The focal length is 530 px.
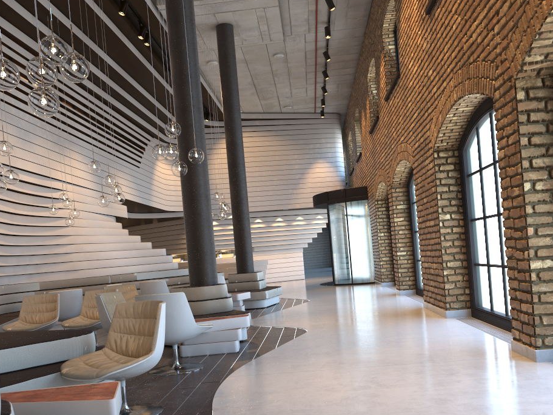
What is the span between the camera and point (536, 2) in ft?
12.7

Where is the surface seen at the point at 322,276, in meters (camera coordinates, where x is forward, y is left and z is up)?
(21.87, -1.91, -2.86)

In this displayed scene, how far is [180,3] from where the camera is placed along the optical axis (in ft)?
23.7

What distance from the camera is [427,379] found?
3.86 meters

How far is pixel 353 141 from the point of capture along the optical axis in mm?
18388

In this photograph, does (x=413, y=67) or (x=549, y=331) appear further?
(x=413, y=67)

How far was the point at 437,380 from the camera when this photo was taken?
3.80 m

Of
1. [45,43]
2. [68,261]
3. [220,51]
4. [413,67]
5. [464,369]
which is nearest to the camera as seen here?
[45,43]

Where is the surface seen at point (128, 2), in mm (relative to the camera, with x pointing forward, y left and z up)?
(10664, 2817, 3889)

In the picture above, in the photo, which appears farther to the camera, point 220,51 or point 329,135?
point 329,135

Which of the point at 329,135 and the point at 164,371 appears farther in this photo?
the point at 329,135

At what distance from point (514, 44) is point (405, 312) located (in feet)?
15.1

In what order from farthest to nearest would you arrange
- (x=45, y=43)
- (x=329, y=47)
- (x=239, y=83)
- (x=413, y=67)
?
(x=239, y=83)
(x=329, y=47)
(x=413, y=67)
(x=45, y=43)

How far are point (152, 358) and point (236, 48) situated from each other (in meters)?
11.1

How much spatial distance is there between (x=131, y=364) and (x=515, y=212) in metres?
3.23

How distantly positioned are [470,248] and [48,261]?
8029mm

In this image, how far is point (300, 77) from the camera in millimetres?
16051

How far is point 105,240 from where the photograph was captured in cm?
1187

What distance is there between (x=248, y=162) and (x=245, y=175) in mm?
8134

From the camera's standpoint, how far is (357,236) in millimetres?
15249

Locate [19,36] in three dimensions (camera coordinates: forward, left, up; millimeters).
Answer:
(9841, 4550, 3002)

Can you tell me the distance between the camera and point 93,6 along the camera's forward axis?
10.1m

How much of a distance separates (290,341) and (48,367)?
10.0 ft
